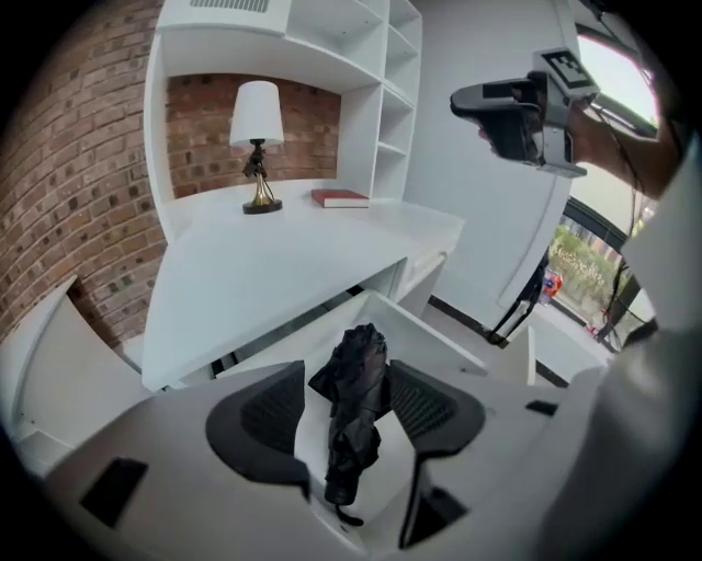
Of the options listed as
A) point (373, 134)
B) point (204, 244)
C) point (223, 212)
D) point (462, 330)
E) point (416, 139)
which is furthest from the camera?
point (462, 330)

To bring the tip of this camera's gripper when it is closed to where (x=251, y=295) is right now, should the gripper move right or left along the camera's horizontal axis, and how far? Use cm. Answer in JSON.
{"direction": "left", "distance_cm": 12.3}

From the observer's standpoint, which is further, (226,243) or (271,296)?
(226,243)

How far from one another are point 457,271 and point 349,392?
1.10m

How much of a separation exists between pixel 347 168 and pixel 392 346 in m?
0.76

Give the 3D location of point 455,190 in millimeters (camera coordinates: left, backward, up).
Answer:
(-643, -818, 529)

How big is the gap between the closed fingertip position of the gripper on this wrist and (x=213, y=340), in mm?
138

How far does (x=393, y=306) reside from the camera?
341 millimetres

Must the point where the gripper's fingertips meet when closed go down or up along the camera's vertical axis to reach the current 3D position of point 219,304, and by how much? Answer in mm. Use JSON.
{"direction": "up", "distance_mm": 23}

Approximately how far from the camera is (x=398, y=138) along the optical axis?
68.7cm

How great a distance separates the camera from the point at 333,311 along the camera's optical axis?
326mm

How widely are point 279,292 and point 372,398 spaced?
0.21 m

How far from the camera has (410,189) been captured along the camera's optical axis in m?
1.02

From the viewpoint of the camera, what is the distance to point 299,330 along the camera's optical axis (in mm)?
280

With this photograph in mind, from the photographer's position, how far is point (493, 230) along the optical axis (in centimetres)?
75.4

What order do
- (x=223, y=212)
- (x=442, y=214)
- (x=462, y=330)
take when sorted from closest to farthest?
(x=223, y=212)
(x=442, y=214)
(x=462, y=330)

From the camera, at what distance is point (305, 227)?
0.37 meters

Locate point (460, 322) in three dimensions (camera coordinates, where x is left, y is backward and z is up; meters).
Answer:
(-0.862, -1.109, -0.346)

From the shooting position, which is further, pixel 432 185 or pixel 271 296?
pixel 432 185

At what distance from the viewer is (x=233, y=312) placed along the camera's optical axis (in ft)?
0.51

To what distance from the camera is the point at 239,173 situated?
518 millimetres

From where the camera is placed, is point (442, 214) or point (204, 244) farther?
point (442, 214)

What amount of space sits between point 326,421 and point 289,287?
242 millimetres

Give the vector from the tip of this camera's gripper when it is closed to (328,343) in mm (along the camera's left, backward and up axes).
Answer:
(51, -235, -90)

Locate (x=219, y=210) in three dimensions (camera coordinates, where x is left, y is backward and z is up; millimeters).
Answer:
(441, -460, 231)

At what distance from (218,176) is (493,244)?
54.82 inches

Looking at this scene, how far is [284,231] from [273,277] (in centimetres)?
16.8
